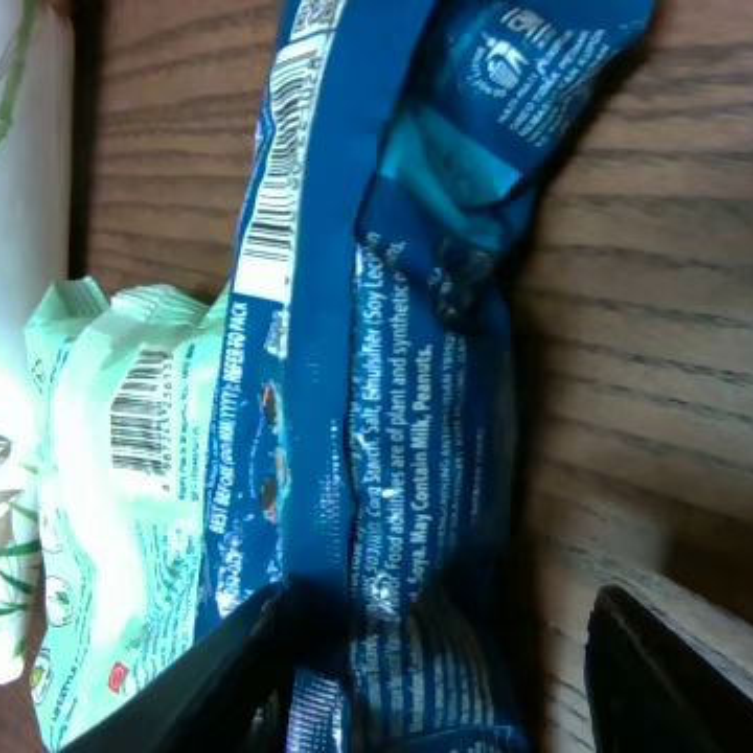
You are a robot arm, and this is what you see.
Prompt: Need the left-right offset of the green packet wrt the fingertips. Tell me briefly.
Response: About 61 millimetres to the left.

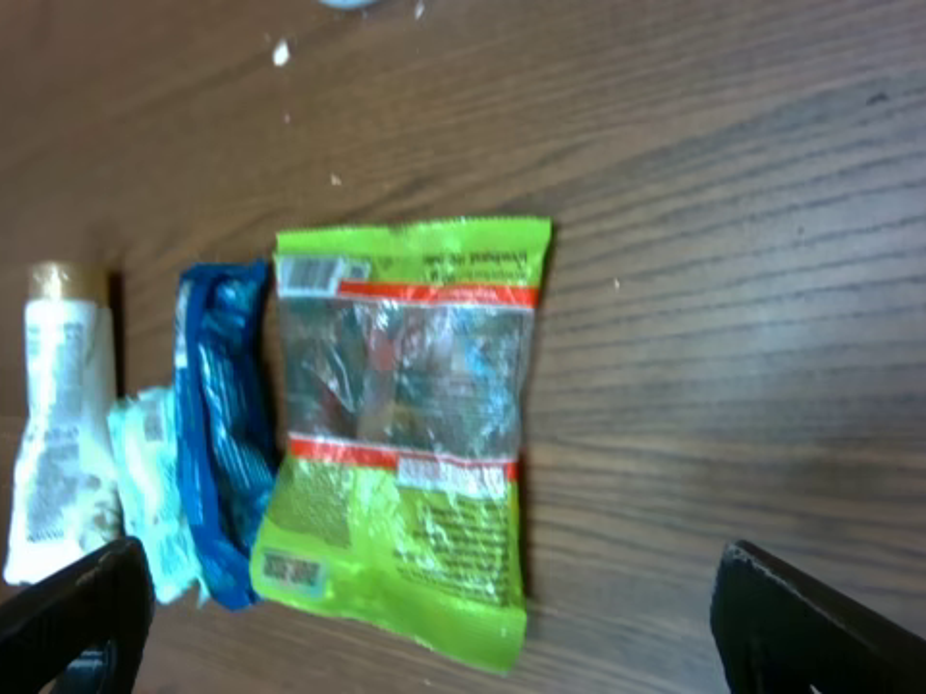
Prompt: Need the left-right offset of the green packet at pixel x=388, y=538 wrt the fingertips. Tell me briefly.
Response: About 18 millimetres to the left.

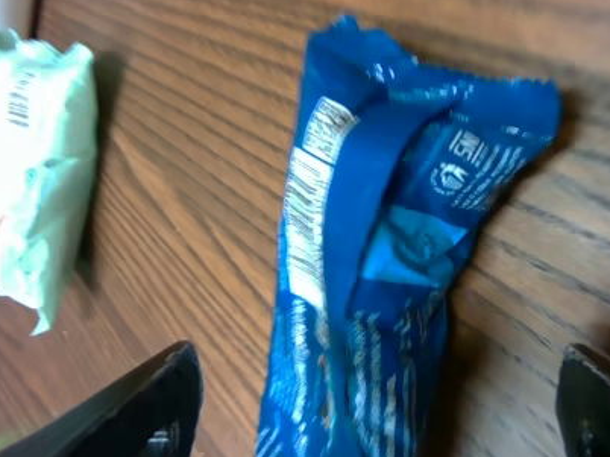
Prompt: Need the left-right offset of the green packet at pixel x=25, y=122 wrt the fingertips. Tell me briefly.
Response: About 143 millimetres to the left.

